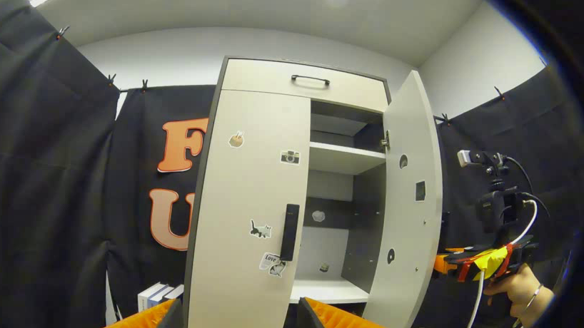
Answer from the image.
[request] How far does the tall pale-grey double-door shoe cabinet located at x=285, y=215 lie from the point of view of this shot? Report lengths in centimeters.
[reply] roughly 53.2 cm
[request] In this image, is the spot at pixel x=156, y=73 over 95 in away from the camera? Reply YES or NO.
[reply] NO
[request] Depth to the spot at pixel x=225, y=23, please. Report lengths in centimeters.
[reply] roughly 185.8 cm
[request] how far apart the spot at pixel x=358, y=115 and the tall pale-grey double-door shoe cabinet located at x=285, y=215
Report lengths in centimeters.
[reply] roughly 42.7 cm
